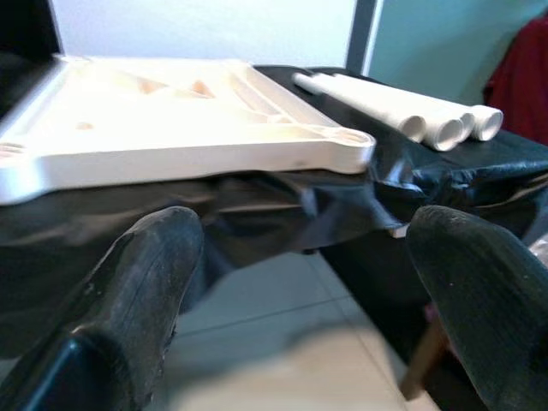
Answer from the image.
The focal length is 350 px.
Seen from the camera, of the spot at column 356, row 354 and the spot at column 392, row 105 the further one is the spot at column 356, row 354.
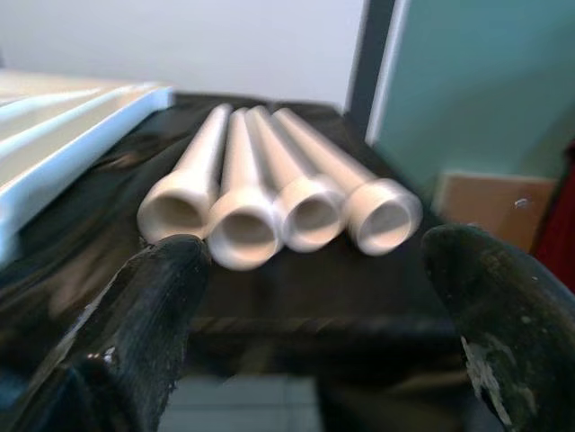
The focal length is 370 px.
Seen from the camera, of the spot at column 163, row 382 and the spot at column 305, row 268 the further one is the spot at column 305, row 268.
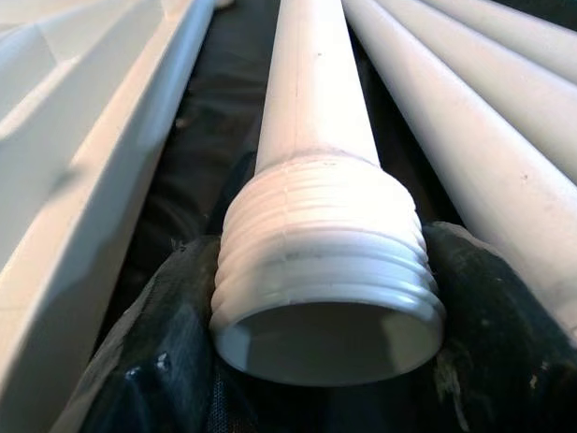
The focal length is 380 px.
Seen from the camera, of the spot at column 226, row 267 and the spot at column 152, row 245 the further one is the spot at column 152, row 245.
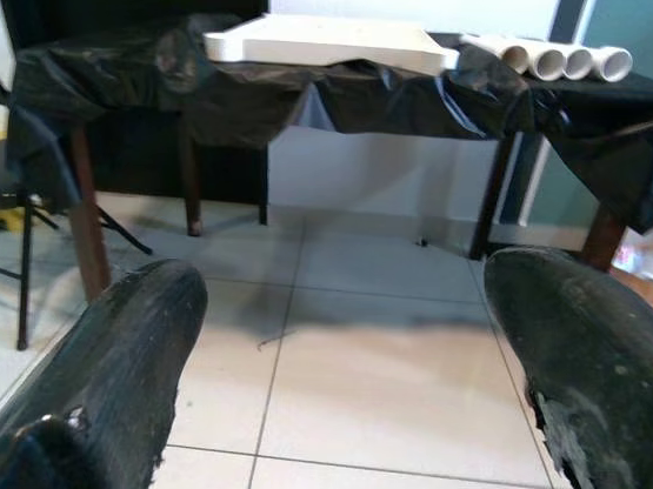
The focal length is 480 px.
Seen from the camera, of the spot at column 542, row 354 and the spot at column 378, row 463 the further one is the spot at column 378, row 463.
